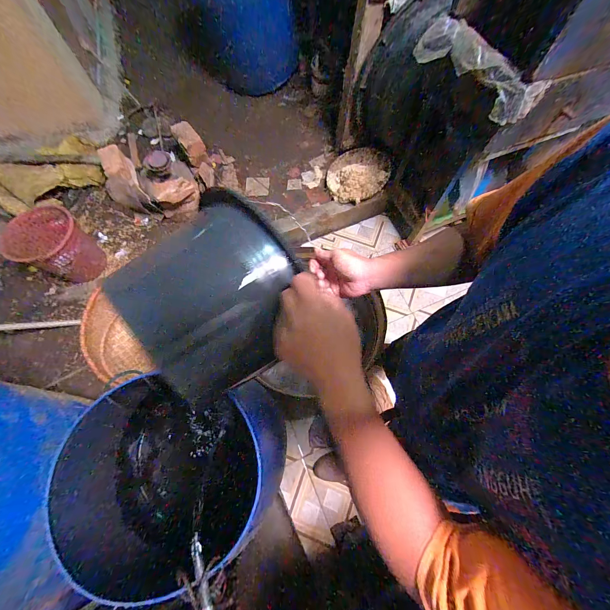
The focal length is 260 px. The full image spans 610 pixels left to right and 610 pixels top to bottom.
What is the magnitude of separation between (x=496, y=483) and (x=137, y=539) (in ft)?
2.218

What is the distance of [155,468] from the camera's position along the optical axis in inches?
25.50

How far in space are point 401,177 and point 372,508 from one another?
57.37 inches

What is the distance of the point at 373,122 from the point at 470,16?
637 mm

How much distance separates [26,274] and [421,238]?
2.024 metres

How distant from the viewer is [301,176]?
158.8cm

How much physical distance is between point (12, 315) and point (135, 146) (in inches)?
44.44

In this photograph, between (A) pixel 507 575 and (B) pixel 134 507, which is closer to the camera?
(A) pixel 507 575

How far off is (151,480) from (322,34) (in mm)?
1825

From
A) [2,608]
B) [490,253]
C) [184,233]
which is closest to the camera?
[490,253]

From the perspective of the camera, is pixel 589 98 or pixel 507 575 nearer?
pixel 507 575

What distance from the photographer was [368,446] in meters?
0.315

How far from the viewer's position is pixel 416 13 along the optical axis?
998 millimetres

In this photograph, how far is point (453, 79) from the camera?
836 mm

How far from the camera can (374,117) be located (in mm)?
1333

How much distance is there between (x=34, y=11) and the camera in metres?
1.272

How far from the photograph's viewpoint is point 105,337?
1060 mm

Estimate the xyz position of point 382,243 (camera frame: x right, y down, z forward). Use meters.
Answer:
(0.457, -0.362, 1.568)

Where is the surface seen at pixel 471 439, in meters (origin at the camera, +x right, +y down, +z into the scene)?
(0.176, 0.142, 0.279)

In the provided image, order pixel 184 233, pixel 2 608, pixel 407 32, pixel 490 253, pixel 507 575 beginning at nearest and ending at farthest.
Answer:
pixel 507 575, pixel 490 253, pixel 2 608, pixel 407 32, pixel 184 233

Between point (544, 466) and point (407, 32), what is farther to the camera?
point (407, 32)

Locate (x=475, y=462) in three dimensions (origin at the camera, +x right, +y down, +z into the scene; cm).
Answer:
(17.0, 15.7, 26.4)

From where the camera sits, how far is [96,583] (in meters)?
0.471
